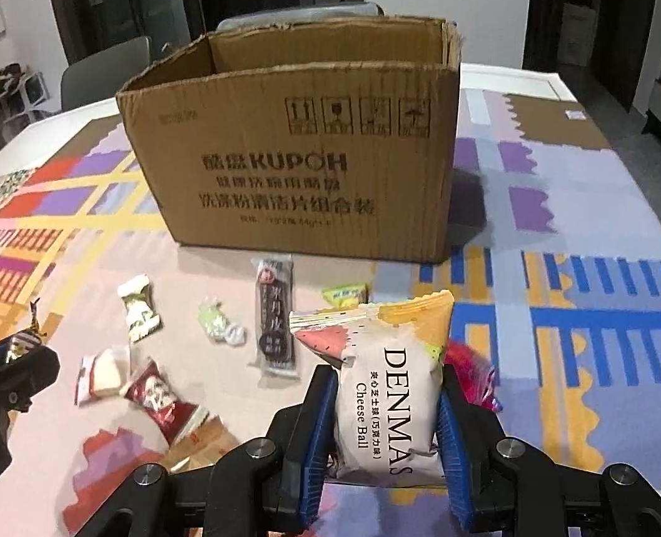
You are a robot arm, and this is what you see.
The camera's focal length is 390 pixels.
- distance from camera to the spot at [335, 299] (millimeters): 258
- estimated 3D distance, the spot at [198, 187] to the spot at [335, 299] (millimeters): 131
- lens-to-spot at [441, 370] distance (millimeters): 98
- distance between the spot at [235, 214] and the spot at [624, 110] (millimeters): 2894
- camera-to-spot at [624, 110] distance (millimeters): 1958
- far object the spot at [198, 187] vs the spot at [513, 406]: spot at [198, 187]
